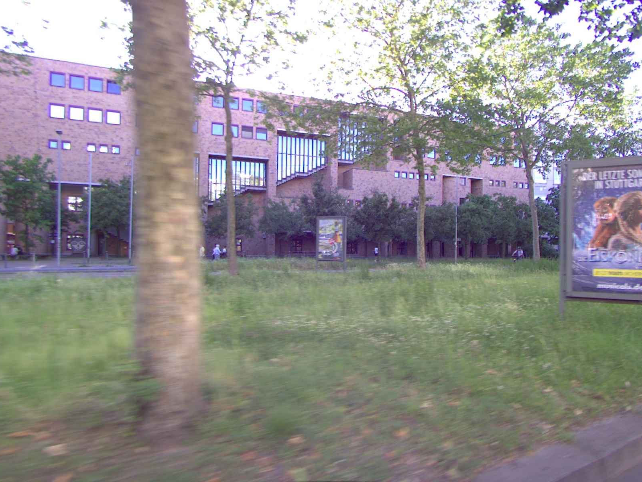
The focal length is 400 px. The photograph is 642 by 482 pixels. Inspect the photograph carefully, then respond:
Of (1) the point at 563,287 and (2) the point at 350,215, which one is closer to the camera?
(1) the point at 563,287

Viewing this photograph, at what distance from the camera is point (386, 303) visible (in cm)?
704

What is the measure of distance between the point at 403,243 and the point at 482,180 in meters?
19.9

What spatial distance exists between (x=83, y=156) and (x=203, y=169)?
12732 millimetres

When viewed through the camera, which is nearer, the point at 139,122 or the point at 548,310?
the point at 139,122

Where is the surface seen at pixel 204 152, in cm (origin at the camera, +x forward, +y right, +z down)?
(4864, -1420, -1035)

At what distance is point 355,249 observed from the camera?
58.6 meters

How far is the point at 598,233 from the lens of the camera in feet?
18.1

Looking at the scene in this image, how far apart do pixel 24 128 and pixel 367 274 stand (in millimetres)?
44726

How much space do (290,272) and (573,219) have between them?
423 inches

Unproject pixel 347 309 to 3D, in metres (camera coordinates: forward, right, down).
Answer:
(6.53, 0.44, 1.09)

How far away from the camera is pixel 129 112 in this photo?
2398 mm

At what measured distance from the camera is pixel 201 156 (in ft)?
159

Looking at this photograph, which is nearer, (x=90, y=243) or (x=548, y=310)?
(x=548, y=310)

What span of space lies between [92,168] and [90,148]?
2069 mm

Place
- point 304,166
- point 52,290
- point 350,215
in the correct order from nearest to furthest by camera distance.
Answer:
point 52,290 → point 350,215 → point 304,166

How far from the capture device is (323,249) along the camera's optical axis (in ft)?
59.0

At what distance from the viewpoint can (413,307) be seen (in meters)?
7.05

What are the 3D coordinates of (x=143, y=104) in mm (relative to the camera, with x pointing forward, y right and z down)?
(2416, -1065, -786)

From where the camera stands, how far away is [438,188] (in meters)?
58.9

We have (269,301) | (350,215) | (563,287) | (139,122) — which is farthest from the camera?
(350,215)

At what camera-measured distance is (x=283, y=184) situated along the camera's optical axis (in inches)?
2177

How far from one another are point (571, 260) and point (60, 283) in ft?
38.0
